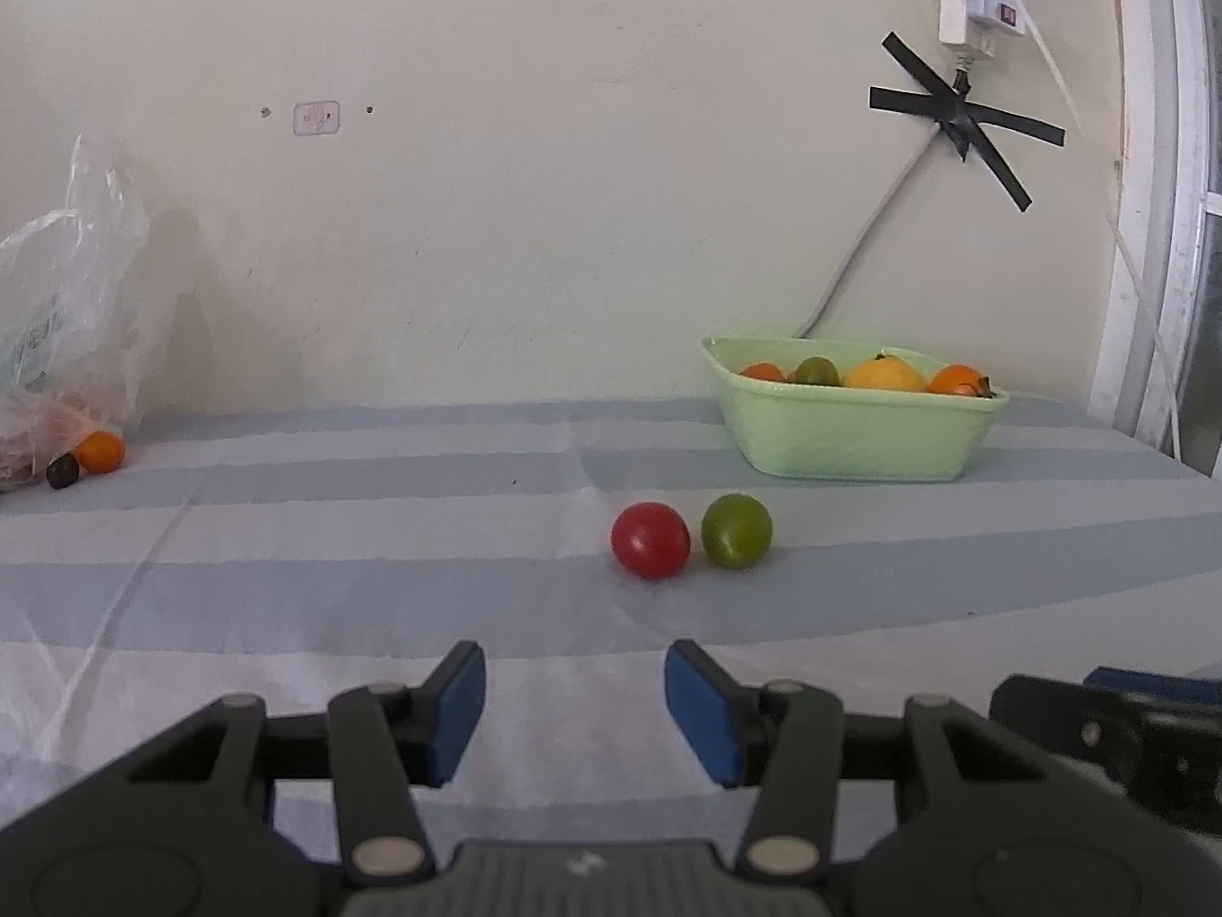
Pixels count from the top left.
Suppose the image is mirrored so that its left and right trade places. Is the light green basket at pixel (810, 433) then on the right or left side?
Left
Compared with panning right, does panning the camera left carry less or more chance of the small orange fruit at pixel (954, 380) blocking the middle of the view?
Less
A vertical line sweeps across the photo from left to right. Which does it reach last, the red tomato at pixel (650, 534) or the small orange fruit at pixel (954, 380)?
The small orange fruit
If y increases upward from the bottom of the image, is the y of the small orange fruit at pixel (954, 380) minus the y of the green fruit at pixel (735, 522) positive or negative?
Positive
